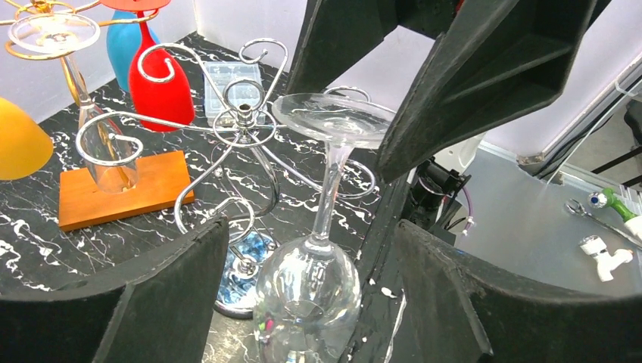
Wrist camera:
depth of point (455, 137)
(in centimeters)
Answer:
13.4 centimeters
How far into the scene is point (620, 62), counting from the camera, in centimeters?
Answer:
61.5 centimeters
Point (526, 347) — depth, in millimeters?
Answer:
58 millimeters
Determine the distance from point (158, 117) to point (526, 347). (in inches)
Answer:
18.9 inches
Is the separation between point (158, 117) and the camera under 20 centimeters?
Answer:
No
